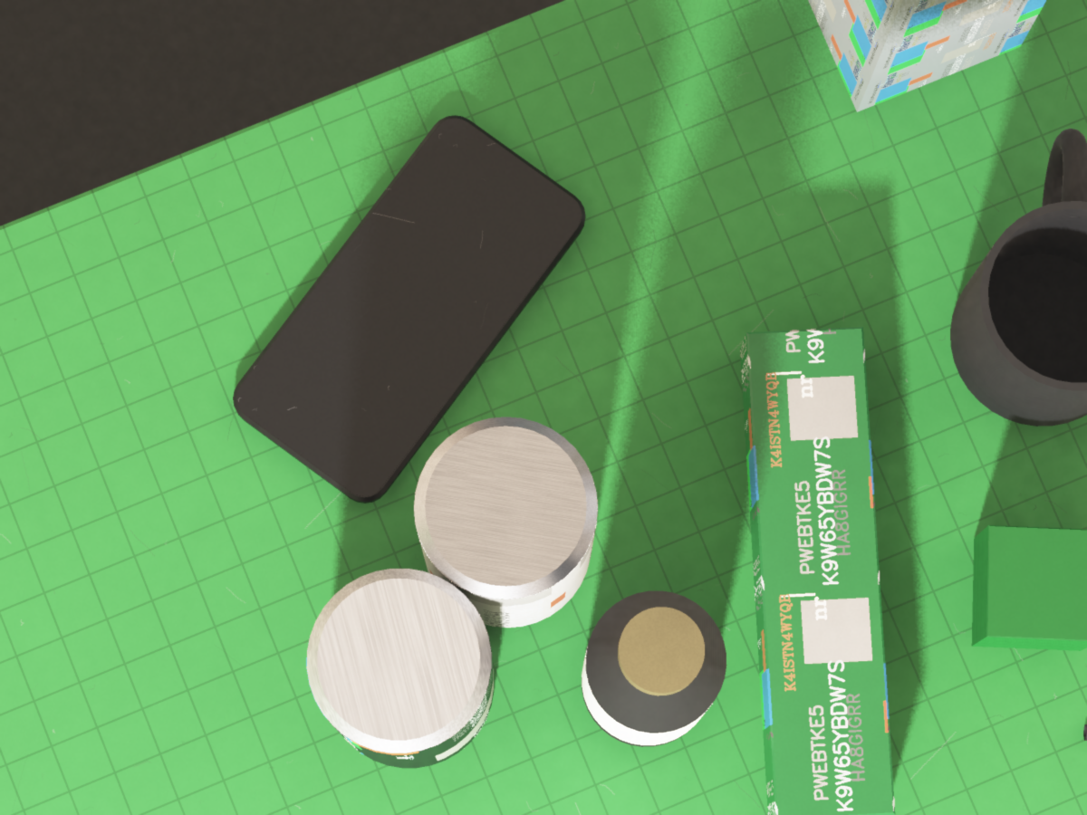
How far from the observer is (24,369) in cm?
131.5

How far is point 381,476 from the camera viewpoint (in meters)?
1.301

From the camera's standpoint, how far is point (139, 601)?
4.268 ft

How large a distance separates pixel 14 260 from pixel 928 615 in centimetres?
39.0

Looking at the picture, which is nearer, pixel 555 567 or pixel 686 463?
pixel 555 567

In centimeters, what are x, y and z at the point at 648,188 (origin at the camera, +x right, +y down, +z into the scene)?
(4.2, -8.8, 132.8)

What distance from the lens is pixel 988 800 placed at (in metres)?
1.291

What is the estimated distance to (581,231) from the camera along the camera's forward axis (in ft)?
4.336

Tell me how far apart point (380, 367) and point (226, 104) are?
1.013 m

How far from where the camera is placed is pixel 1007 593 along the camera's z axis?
1260 millimetres

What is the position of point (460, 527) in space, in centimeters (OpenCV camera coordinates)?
(-3.0, 4.3, 118.3)

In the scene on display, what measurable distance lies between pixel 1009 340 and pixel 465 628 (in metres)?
0.275

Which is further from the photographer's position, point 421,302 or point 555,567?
point 421,302

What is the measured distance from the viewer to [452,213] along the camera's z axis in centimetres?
131.7

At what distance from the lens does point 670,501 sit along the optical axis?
4.292ft

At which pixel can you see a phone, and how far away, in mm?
[408, 309], 1311 mm

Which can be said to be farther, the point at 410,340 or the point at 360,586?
the point at 410,340

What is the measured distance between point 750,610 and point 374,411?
0.550 ft
